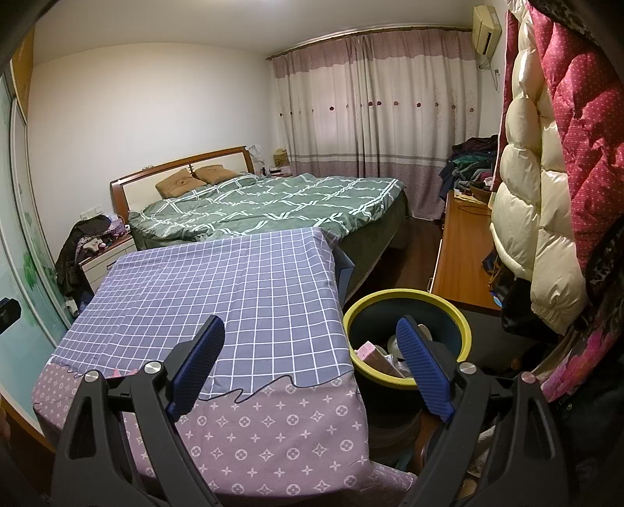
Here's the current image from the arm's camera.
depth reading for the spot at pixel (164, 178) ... 2.14 metres.
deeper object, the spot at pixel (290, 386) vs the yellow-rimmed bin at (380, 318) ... The yellow-rimmed bin at (380, 318).
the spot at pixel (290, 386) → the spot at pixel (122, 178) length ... 2.55 metres.
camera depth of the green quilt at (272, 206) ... 1.57 metres.
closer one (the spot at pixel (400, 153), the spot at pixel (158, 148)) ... The spot at pixel (158, 148).
